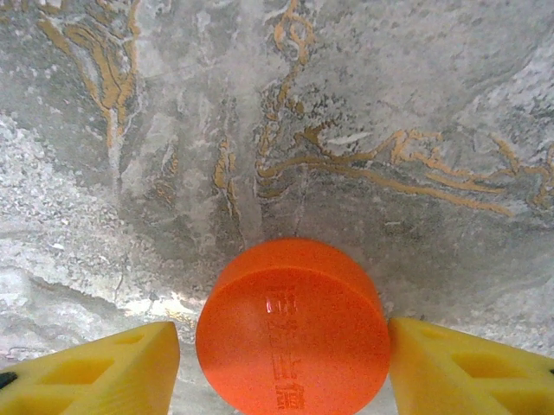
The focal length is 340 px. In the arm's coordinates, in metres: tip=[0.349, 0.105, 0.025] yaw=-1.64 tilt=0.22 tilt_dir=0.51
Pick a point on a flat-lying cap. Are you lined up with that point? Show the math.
Flat-lying cap: at (293, 333)
Spot straight below the gripper: (282, 335)
Error right in the picture ≈ 0.005 m
Error up in the picture ≈ 0.007 m
Picture right, in the arm's axes = (cos(yaw), sin(yaw)) = (cos(-1.64), sin(-1.64)) = (-0.069, -0.998)
Picture up, in the arm's axes = (-sin(yaw), cos(yaw)) = (0.998, -0.069)
Move = error right · picture right + error up · picture up = 0.005 · (-0.069, -0.998) + 0.007 · (0.998, -0.069) = (0.007, -0.005) m
Goal = tip + move = (0.349, 0.105) + (0.007, -0.005) = (0.356, 0.100) m
Length of the move = √(0.007² + (-0.005)²) = 0.009 m
Lined up (within 0.02 m)? 0.009 < 0.02, so yes
